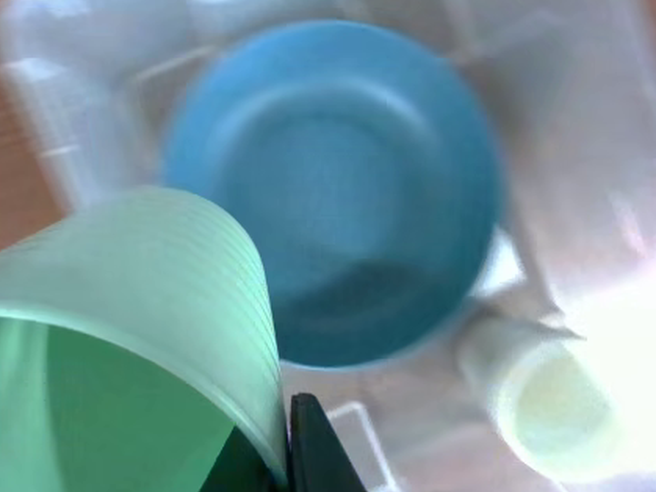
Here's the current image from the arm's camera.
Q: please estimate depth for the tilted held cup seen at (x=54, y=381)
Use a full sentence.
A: The picture puts the tilted held cup seen at (x=54, y=381) at a depth of 0.130 m.
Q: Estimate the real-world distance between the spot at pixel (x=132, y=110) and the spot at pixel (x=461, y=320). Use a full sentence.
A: A straight line from the spot at pixel (x=132, y=110) to the spot at pixel (x=461, y=320) would be 0.287 m long.
